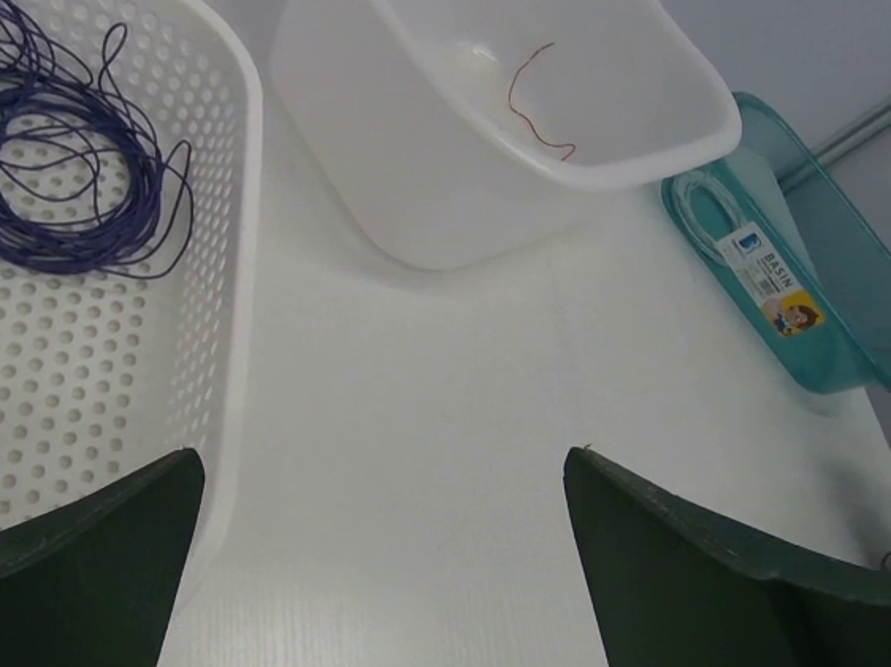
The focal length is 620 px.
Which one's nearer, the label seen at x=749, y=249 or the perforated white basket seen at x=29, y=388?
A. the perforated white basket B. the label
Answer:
A.
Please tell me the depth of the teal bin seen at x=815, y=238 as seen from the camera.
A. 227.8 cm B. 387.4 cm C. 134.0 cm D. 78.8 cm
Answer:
D.
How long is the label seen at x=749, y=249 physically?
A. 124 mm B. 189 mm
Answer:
A.
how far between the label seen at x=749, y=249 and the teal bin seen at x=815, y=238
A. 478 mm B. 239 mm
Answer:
B.
